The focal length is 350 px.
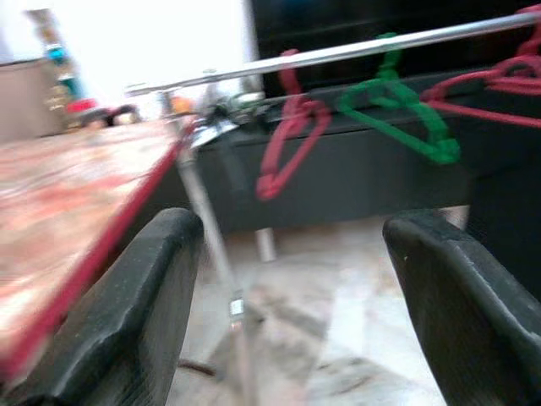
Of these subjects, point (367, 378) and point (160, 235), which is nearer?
point (160, 235)

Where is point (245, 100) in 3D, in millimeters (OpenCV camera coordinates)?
(-110, -375, 1255)

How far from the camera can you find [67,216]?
0.445 metres

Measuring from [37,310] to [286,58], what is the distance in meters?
0.528

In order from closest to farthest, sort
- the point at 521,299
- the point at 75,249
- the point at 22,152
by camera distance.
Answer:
the point at 521,299 → the point at 75,249 → the point at 22,152

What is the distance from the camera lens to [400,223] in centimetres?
9.4

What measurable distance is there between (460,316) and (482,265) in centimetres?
1.1

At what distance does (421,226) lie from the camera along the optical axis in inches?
3.34

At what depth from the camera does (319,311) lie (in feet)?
3.559

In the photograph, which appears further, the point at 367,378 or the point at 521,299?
the point at 367,378

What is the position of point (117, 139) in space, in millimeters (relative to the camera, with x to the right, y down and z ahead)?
(-385, -154, 828)

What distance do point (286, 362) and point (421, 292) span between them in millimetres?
975

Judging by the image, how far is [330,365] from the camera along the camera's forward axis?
36.75 inches

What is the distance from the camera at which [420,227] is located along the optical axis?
85 mm

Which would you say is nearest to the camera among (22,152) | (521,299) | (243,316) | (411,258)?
(521,299)

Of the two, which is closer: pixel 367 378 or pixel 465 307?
pixel 465 307

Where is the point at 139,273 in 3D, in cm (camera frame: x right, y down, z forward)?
(-2.6, 1.4, 6.4)

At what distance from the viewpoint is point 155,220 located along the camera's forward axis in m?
0.091

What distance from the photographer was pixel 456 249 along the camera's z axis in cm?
7.1

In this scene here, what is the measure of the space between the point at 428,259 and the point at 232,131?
1000mm

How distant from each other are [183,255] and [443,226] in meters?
0.063

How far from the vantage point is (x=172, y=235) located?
7.9cm
